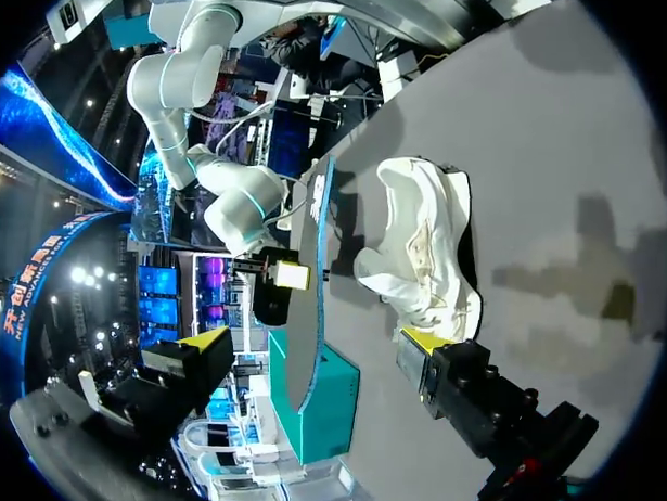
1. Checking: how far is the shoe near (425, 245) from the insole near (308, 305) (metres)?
Just about 0.130m.
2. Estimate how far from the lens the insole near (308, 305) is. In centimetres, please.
I'd say 20.3cm.
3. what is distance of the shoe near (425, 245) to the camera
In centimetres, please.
Approximately 22.3cm.
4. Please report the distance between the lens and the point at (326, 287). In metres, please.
About 0.664m.
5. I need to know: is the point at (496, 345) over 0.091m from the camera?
Yes.
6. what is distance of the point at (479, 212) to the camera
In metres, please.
Roughly 0.256m.
